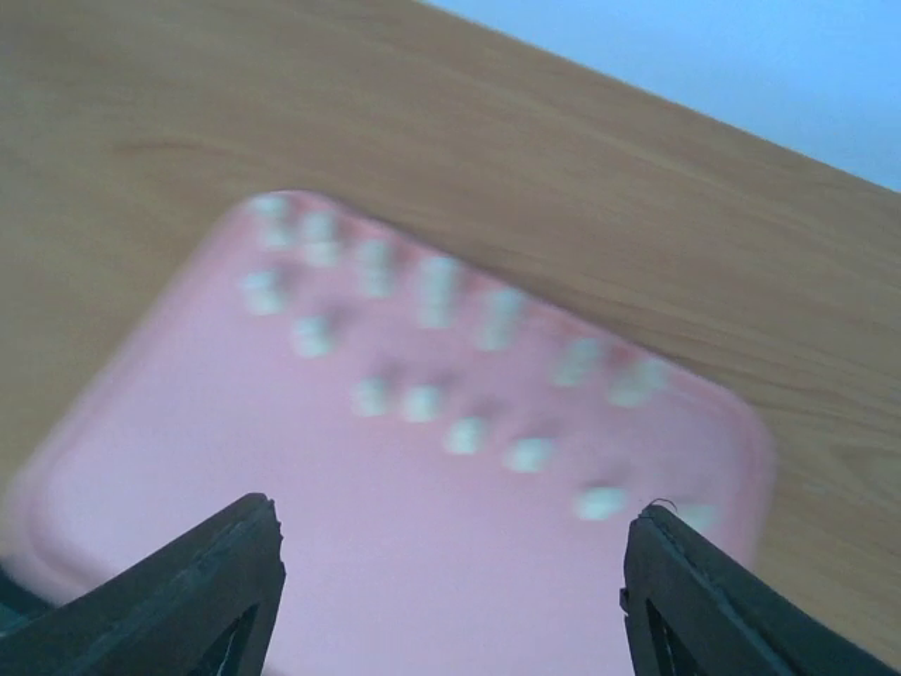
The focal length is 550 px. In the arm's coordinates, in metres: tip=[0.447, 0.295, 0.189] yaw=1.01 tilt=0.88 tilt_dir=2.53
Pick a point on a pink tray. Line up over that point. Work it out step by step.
Pink tray: pixel (437, 562)
Going straight down, the gripper lands at: (434, 568)
Gap right in the picture ≈ 0.002 m
Gap up in the picture ≈ 0.002 m
Picture right, in the arm's axes = (cos(yaw), sin(yaw)) = (cos(1.01), sin(1.01)) = (0.532, 0.847)
Picture up, in the arm's axes = (-sin(yaw), cos(yaw)) = (-0.847, 0.532)
Move = gap right · picture right + gap up · picture up = 0.002 · (0.532, 0.847) + 0.002 · (-0.847, 0.532) = (-0.001, 0.003) m
Goal = tip + move = (0.447, 0.295) + (-0.001, 0.003) = (0.446, 0.298) m
Distance to move = √((-0.001)² + 0.003²) = 0.003 m
Lined up before the move (within 0.02 m)? 0.003 < 0.02, so yes
